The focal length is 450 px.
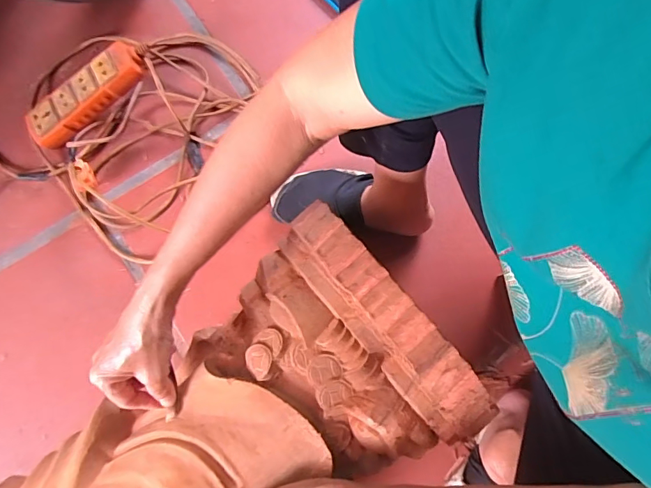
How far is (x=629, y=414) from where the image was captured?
25.0 centimetres

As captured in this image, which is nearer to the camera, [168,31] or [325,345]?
[325,345]

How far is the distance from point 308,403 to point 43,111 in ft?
1.859

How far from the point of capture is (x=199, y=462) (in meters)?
0.434

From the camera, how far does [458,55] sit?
0.222 meters

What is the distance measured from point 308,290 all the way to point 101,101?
0.438m

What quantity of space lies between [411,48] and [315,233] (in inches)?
9.40

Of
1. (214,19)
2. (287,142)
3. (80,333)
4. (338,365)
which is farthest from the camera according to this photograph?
(214,19)

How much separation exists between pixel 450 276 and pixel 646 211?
472mm

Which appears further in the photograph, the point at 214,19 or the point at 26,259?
the point at 214,19

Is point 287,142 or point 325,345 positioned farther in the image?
point 325,345

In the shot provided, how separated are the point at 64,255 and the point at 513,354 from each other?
664 millimetres

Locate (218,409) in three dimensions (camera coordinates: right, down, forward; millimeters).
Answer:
(-107, 166, 449)

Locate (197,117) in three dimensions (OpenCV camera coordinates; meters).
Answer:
(-0.197, -0.195, 0.692)

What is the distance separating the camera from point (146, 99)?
0.693 meters

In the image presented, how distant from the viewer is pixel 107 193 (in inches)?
26.83

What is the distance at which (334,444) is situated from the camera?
0.444 meters

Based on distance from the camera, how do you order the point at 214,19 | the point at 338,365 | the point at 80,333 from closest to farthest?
the point at 338,365 → the point at 80,333 → the point at 214,19

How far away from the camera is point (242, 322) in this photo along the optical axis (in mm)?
510

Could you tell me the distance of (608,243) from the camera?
22.2 centimetres

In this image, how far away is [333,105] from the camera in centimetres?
30.9

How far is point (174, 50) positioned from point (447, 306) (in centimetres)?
58.3

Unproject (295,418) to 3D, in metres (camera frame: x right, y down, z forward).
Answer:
(-0.029, 0.167, 0.430)
